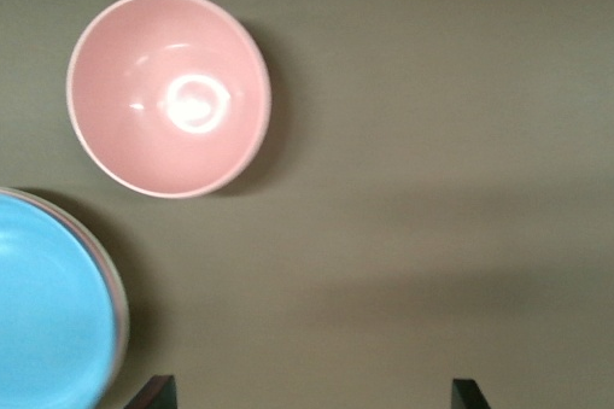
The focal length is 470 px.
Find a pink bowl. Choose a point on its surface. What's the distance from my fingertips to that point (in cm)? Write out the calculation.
Where the fingertips would meet: at (318, 390), depth ≈ 16.4 cm
Pink bowl: at (170, 88), depth ≈ 35.7 cm
Forward = object depth - fingertip depth = 35.7 - 16.4 = 19.3 cm
Right of the fingertips ≈ -12.6 cm
Down from the fingertips ≈ -16.1 cm
Distance = sqrt(forward^2 + right^2 + down^2) = sqrt(19.3^2 + (-12.6)^2 + (-16.1)^2) = 28.1 cm
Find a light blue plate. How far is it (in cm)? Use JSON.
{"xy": [36, 302], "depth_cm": 37.8}
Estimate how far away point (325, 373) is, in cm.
39.9
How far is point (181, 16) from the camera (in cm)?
32.7
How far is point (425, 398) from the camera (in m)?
0.40
